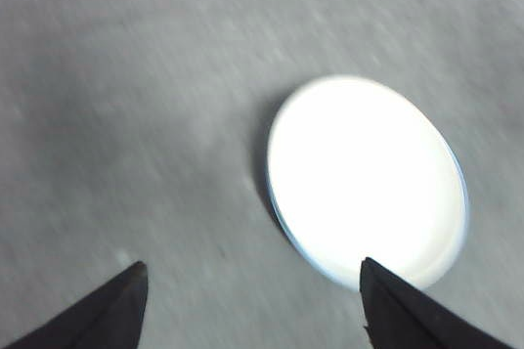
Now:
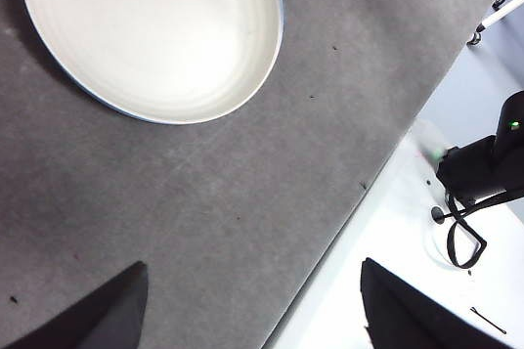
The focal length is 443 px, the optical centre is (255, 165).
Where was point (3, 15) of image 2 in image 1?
[246, 169]
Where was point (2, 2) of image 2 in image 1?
[247, 158]
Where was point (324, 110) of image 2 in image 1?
[516, 290]
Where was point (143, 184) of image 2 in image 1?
[323, 335]
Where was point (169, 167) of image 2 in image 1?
[348, 323]
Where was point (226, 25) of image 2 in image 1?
[427, 190]
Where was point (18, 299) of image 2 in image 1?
out of view
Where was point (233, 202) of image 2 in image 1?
out of view
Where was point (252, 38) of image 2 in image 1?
[451, 207]
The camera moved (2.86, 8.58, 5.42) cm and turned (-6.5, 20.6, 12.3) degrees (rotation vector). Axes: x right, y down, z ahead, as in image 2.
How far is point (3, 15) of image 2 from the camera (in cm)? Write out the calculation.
In image 1: (246, 169)
Lens distortion: small
With the camera's turn undone = (246, 169) rotated by (6.5, -20.6, -12.3) degrees = (74, 137)
Parallax in y = 137 - 15 = 122 px
Pixels from centre = 137 - 165 = -28 px
Depth = (focal length · move down - pixels from centre · move ahead) / parallax = (443 · 8.58 - (-28) · 5.42) / 122 = (3800.94 - (-151.76)) / 122 = 3952.7 / 122 = 32.4 cm
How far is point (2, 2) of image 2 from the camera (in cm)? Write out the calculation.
In image 1: (247, 158)
Lens distortion: small
With the camera's turn undone = (247, 158) rotated by (6.5, -20.6, -12.3) degrees = (72, 125)
Parallax in y = 125 - 2 = 123 px
Pixels from centre = 125 - 165 = -40 px
Depth = (focal length · move down - pixels from centre · move ahead) / parallax = (443 · 8.58 - (-40) · 5.42) / 123 = (3800.94 - (-216.8)) / 123 = 4017.74 / 123 = 32.7 cm
